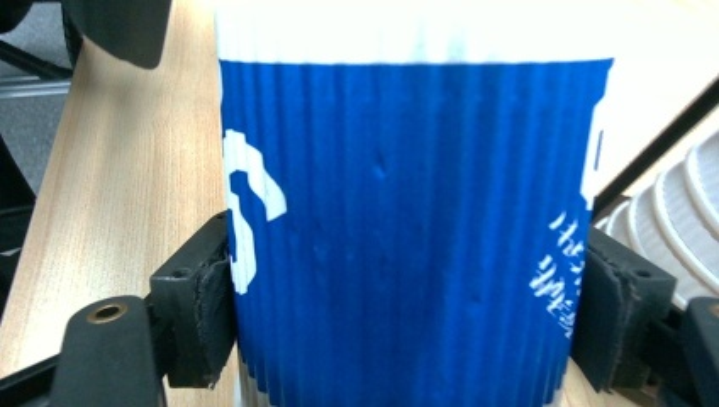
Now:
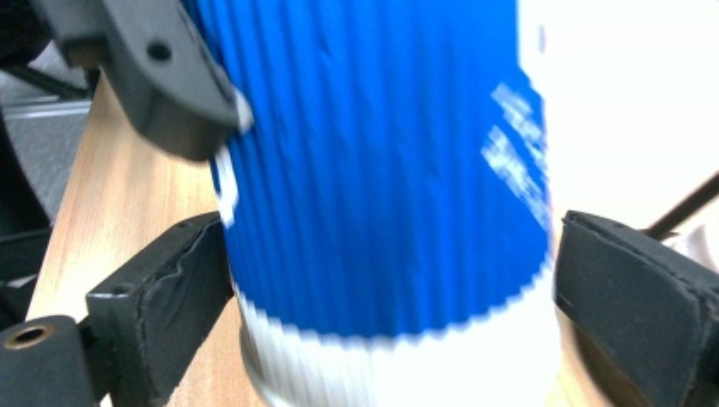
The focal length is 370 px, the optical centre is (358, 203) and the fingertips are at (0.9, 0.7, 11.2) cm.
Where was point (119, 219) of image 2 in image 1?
[103, 185]
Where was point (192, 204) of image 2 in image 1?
[177, 171]
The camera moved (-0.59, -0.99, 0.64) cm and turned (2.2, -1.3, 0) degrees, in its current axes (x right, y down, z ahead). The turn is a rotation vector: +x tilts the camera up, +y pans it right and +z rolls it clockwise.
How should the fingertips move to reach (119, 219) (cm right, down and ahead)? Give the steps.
In image 1: (103, 185)
Lens distortion: small
With the camera's turn undone = (103, 185) rotated by (-2.2, 1.3, 0) degrees = (115, 199)
Parallax in y = 199 - 219 = -20 px
Pixels from centre = 199 - 203 = -4 px
Depth = (focal length × move down - pixels from centre × move ahead) / parallax = (370 × (-0.99) - (-4) × 0.64) / (-20) = (-366.3 - (-2.56)) / (-20) = -363.74 / (-20) = 18.2 cm
Right of the camera = (x - centre x) × depth / focal length = (119 - 358) × 18.2 / 370 = -11.8 cm
Down from the camera = (y - centre y) × depth / focal length = (219 - 203) × 18.2 / 370 = 0.8 cm
Offset = (right, down, depth) - fingertips = (-11.8, 0.8, 18.2) - (0.9, 0.7, 11.2) = (-12.7, 0.1, 7.0) cm
Between the fingers? no
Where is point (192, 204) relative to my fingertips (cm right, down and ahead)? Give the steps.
In image 1: (177, 171)
Lens distortion: small
With the camera's turn undone = (177, 171) rotated by (-2.2, 1.3, 0) degrees = (188, 186)
Parallax in y = 186 - 204 = -18 px
Pixels from centre = 186 - 203 = -17 px
Depth = (focal length × move down - pixels from centre × move ahead) / parallax = (370 × (-0.99) - (-17) × 0.64) / (-18) = (-366.3 - (-10.88)) / (-18) = -355.42 / (-18) = 19.7 cm
Right of the camera = (x - centre x) × depth / focal length = (192 - 358) × 19.7 / 370 = -8.8 cm
Down from the camera = (y - centre y) × depth / focal length = (204 - 203) × 19.7 / 370 = 0.1 cm
Offset = (right, down, depth) - fingertips = (-8.8, 0.1, 19.7) - (0.9, 0.7, 11.2) = (-9.7, -0.6, 8.5) cm
Between the fingers? no
